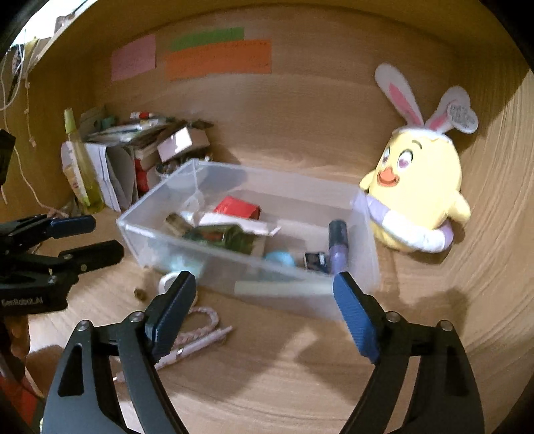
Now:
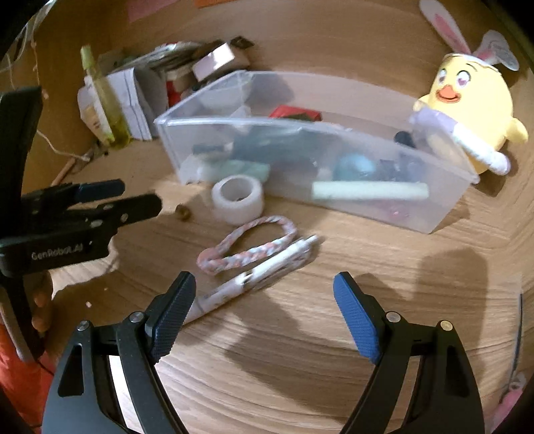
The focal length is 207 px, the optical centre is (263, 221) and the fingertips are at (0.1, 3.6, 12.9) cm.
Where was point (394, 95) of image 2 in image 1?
[332, 184]
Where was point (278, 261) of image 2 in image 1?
[201, 343]
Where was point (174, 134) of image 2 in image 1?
[132, 233]
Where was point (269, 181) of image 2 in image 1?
[204, 276]
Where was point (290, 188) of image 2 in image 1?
[219, 283]
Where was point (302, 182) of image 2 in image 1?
[230, 277]
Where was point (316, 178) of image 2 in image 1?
[242, 275]
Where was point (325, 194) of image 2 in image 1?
[244, 291]
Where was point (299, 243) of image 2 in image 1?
[218, 332]
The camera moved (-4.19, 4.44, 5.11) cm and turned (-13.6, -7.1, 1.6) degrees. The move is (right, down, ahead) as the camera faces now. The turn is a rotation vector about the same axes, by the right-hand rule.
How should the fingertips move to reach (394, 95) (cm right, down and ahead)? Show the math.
In image 1: (332, 184)
Lens distortion: too large to triangulate
Depth: about 18.0 cm
Right of the camera: about 16.2 cm
Down from the camera: about -15.6 cm
From the fingertips = (right, down, depth) - fingertips = (16.2, -15.6, 18.0) - (0.1, 3.6, 12.9) = (16.1, -19.2, 5.1) cm
Would the fingertips close on that exact spot? no
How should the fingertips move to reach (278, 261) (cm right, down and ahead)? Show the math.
In image 1: (201, 343)
Lens distortion: too large to triangulate
Depth: about 13.3 cm
Right of the camera = (x - centre x) * depth / focal length = (278 - 263) * 13.3 / 207 = 1.0 cm
Down from the camera = (y - centre y) * depth / focal length = (261 - 221) * 13.3 / 207 = 2.6 cm
From the fingertips = (right, down, depth) - fingertips = (1.0, 2.6, 13.3) - (0.1, 3.6, 12.9) = (0.9, -1.0, 0.4) cm
Would the fingertips close on that exact spot? maybe
